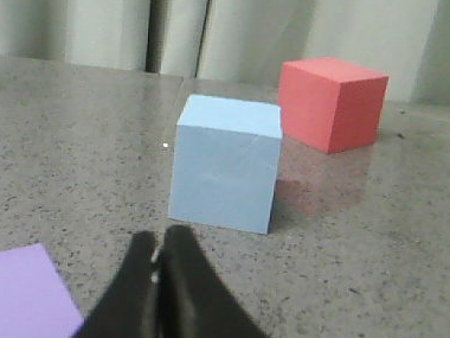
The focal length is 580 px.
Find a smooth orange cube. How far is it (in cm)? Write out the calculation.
Pixel: (328, 96)
Edge pixels: (279, 95), (380, 115)
Size in pixels = √((380 - 279)² + (115 - 95)²) = 103 px
Actual size ≈ 8.4 cm
Depth = focal length × actual size / size in pixels = 580 × 8.4 / 103 = 47.3 cm
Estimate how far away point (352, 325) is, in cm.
27.2
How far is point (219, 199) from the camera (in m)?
0.342
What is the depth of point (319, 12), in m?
0.637
